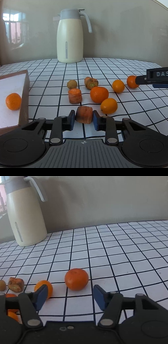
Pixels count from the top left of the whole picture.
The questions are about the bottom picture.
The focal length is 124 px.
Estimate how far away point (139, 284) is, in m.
0.202
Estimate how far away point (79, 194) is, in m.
0.471
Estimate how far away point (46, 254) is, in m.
0.375
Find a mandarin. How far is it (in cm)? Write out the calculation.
Location: (76, 279)
Edge pixels: (64, 279), (88, 279)
Apparent size = 88 − 64 = 24 px
True size ≈ 4.4 cm
Distance = focal length × true size ÷ apparent size = 124 × 4.4 ÷ 24 = 22.7 cm
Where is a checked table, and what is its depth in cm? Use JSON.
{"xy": [140, 253], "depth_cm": 28.4}
